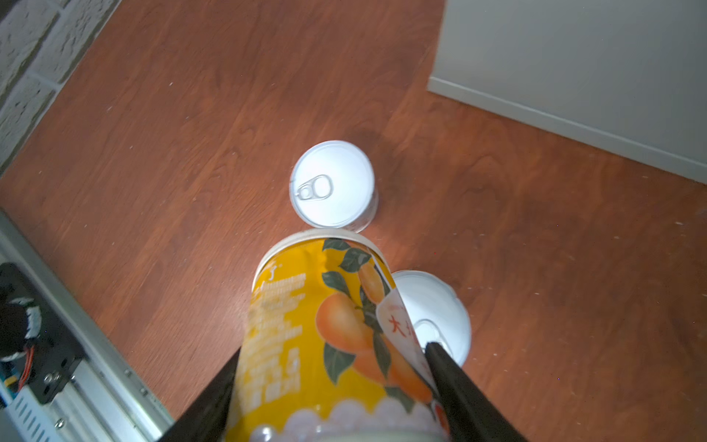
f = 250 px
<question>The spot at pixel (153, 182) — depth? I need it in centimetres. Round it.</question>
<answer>34 cm.</answer>
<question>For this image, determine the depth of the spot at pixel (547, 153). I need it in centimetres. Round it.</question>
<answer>24 cm.</answer>
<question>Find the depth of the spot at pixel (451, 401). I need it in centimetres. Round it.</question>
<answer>7 cm.</answer>
